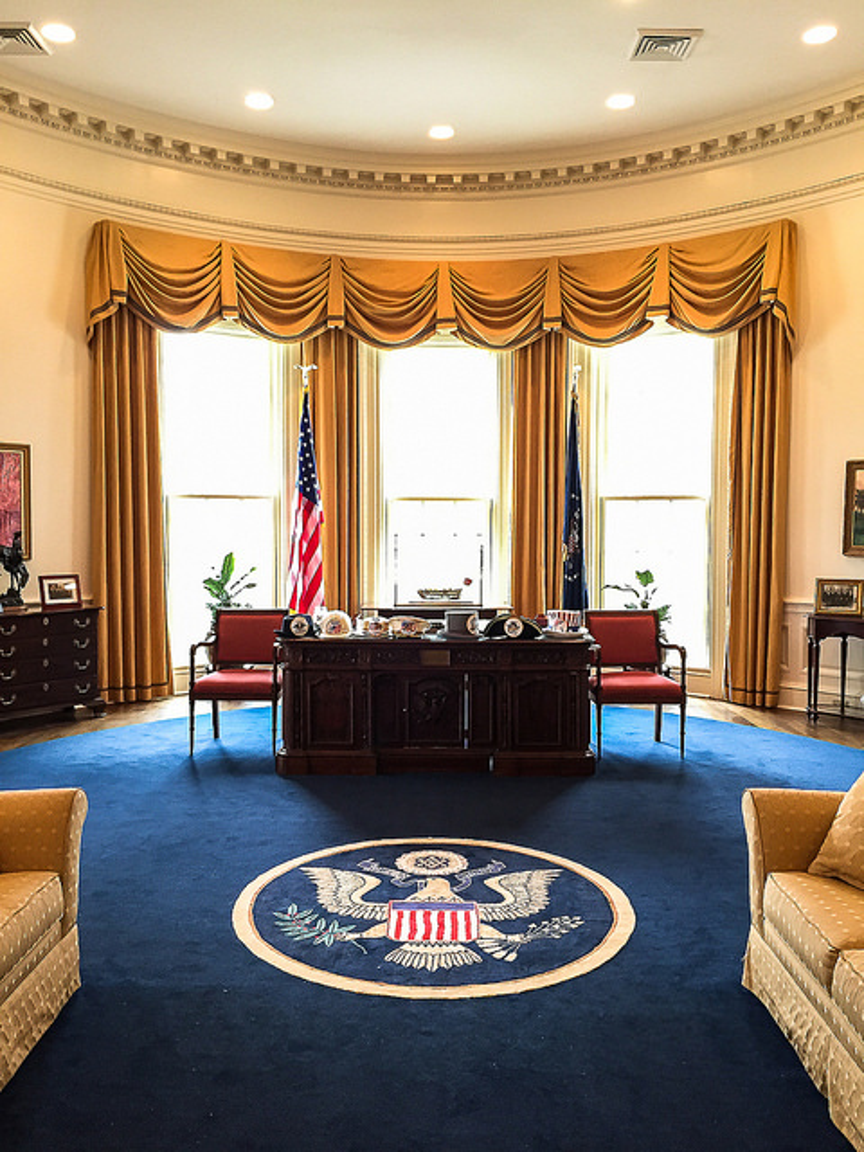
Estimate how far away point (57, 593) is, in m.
7.062
